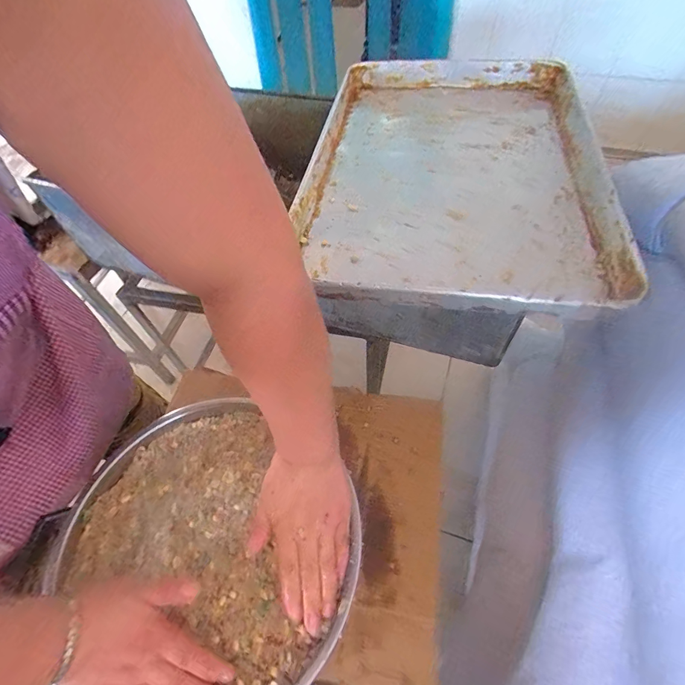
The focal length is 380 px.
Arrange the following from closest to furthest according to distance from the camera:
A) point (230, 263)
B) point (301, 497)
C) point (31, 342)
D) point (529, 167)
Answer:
point (230, 263), point (301, 497), point (31, 342), point (529, 167)

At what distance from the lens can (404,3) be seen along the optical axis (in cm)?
185.8

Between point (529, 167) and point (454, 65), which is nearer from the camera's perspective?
point (529, 167)

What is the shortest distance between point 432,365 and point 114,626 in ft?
3.137

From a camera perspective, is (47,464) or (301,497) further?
(47,464)

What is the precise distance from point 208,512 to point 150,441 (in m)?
0.127

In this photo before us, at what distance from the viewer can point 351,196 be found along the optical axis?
58.9 cm

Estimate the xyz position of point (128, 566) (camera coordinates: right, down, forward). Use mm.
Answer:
(-238, 249, 417)

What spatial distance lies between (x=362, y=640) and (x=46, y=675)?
0.954 feet

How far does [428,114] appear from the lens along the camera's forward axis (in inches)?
27.89

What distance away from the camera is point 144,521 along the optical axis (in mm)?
451

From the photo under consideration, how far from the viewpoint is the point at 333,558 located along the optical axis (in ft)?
1.270

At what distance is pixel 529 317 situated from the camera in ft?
2.842

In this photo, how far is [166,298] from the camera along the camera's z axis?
2.562ft

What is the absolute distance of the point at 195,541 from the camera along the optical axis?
432 millimetres

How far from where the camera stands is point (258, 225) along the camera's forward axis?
0.248m

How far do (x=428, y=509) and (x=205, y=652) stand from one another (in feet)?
0.919

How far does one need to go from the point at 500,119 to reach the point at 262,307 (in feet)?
2.226

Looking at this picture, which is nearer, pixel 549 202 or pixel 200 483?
pixel 200 483

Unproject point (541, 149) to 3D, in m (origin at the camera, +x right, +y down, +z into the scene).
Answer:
(0.325, -0.315, 0.615)

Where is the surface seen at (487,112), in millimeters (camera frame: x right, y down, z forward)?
(276, -439, 716)

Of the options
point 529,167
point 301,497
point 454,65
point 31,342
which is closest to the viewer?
point 301,497

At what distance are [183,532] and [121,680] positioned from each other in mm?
131
